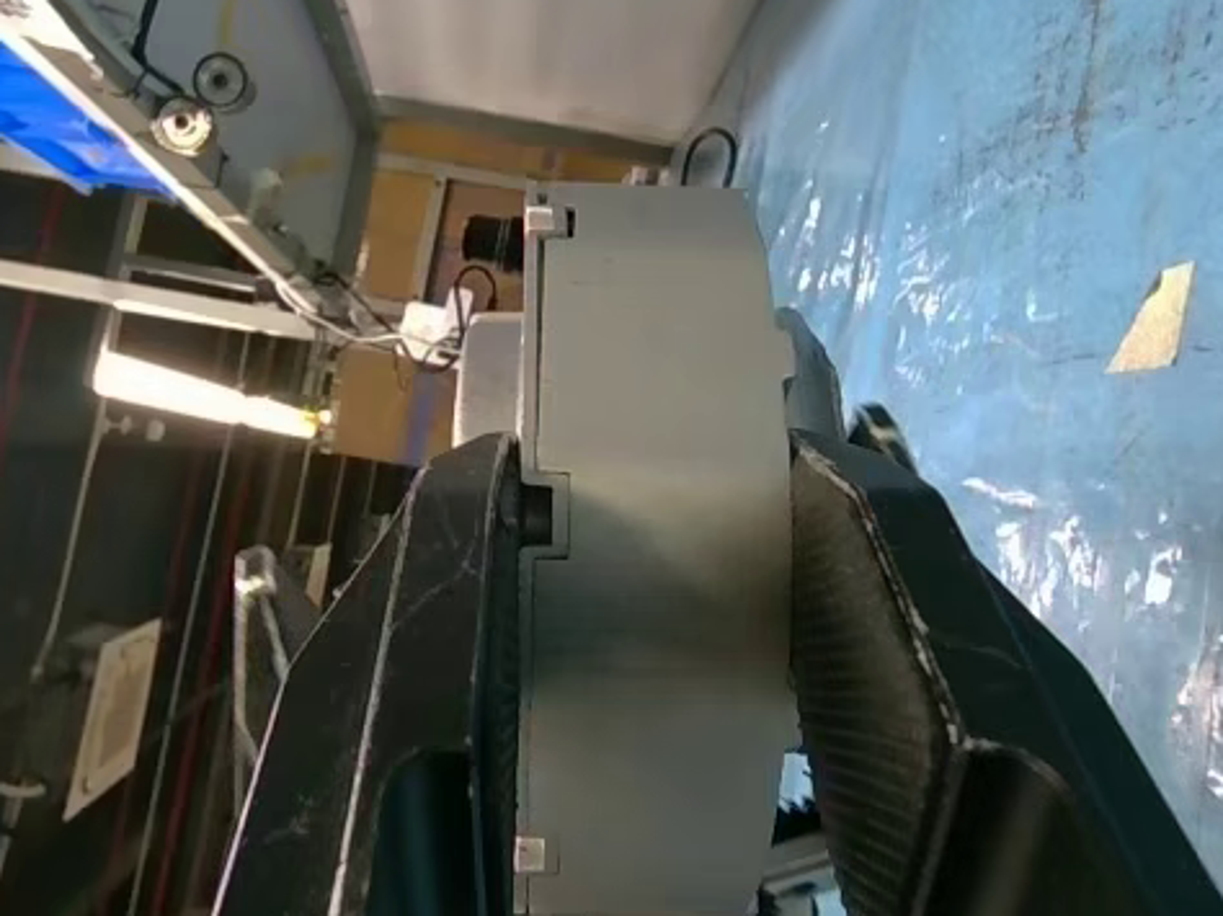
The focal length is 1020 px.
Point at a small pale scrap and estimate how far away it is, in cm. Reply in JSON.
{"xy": [1159, 326], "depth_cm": 23.1}
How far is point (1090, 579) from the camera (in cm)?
24.0
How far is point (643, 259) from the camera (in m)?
0.102
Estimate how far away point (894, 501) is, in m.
0.077
